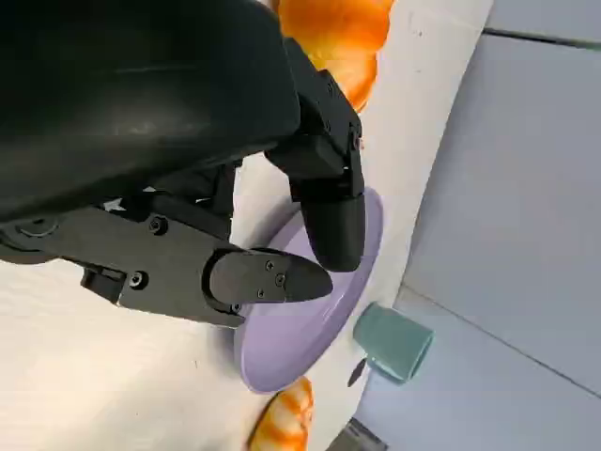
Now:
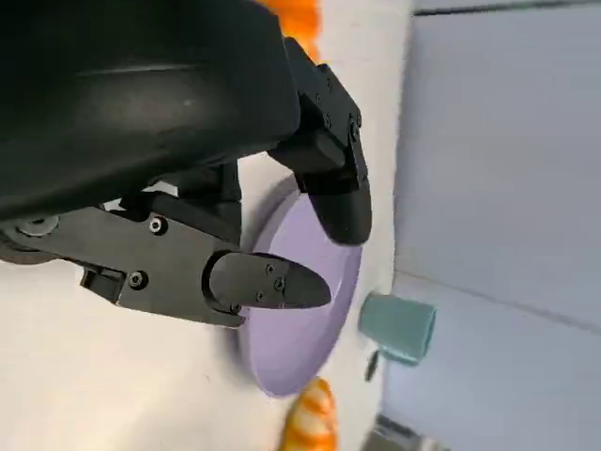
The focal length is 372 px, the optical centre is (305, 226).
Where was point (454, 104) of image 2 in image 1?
[501, 134]
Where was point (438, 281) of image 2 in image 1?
[441, 305]
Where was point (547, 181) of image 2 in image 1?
[578, 233]
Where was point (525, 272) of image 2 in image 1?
[532, 318]
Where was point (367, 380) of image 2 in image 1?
[349, 384]
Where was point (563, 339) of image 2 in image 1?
[555, 393]
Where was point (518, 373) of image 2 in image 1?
[501, 414]
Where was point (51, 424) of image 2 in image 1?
[38, 387]
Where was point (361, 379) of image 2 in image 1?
[344, 383]
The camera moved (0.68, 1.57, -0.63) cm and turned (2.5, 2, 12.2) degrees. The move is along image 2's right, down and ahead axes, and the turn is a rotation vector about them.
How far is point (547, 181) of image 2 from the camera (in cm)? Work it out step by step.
Same point in image 1: (578, 233)
Lens distortion: small
With the camera's turn undone = (578, 233) rotated by (-2.5, -2, -12.2) degrees = (555, 194)
Disparity in y = 194 − 181 = 13 px
Pixels from centre = 194 − 226 = -32 px
Depth = (focal length × move down − pixels from centre × move ahead) ÷ disparity = (372 × 1.57 − (-32) × (-0.63)) ÷ 13 = (584.04 − 20.16) ÷ 13 = 563.88 ÷ 13 = 43.4 cm
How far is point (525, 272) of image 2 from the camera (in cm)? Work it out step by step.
Same point in image 1: (532, 318)
Lens distortion: small
With the camera's turn undone = (532, 318) rotated by (-2.5, -2, -12.2) degrees = (532, 285)
Disparity in y = 285 − 272 = 13 px
Pixels from centre = 285 − 226 = 59 px
Depth = (focal length × move down − pixels from centre × move ahead) ÷ disparity = (372 × 1.57 − 59 × (-0.63)) ÷ 13 = (584.04 − (-37.17)) ÷ 13 = 621.21 ÷ 13 = 47.8 cm
